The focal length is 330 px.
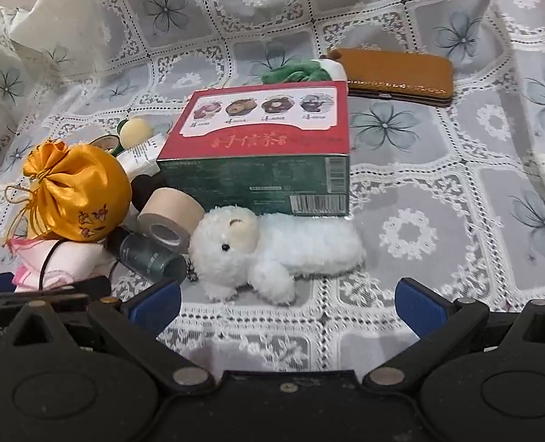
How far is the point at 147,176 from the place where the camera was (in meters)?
0.265

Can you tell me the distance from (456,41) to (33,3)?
0.641 meters

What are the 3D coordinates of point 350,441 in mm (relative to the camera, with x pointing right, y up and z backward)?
(11, -34, -43)

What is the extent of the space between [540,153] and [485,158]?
53mm

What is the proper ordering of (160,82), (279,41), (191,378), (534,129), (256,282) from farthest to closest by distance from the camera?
(160,82) → (279,41) → (534,129) → (256,282) → (191,378)

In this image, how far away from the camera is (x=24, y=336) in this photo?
65 mm

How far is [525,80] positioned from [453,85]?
0.094m

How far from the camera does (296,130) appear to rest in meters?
0.222

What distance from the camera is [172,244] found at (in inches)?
9.47

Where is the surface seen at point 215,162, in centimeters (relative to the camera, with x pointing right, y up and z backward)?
(-3.8, 3.9, -22.2)

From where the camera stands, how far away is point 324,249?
0.206 meters

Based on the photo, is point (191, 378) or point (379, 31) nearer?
point (191, 378)

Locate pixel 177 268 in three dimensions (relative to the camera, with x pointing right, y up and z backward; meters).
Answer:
(-0.066, -0.034, -0.226)

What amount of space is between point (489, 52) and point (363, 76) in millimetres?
149

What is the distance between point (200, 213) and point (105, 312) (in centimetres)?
15.5

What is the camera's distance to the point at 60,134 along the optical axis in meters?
0.388

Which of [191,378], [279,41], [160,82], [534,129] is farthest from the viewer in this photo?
[160,82]

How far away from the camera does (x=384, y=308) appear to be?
7.53 inches

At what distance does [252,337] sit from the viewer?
0.631 ft

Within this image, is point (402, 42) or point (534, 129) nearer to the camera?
point (534, 129)

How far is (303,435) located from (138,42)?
50.0cm

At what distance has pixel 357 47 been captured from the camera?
363 millimetres

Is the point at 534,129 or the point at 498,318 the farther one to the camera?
the point at 534,129
